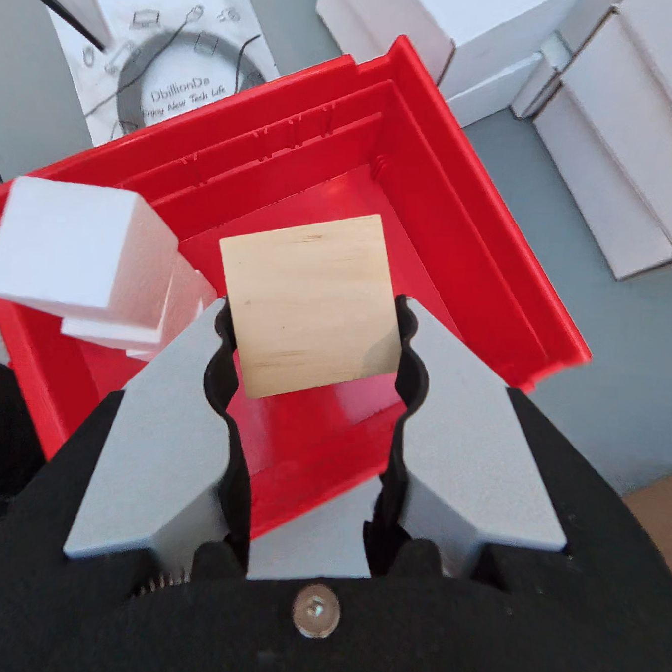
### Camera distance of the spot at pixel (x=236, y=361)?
Depth: 10.9 in.

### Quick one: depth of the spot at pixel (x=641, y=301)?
Estimated at 13.0 in.

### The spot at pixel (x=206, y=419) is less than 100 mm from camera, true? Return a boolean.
true

